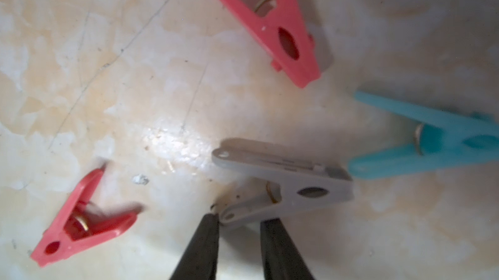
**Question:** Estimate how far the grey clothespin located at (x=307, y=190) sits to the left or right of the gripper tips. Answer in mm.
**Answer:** Right by 28 millimeters.

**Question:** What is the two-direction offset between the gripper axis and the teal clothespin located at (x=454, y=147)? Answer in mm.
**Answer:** Right by 75 millimeters, then up by 45 millimeters.

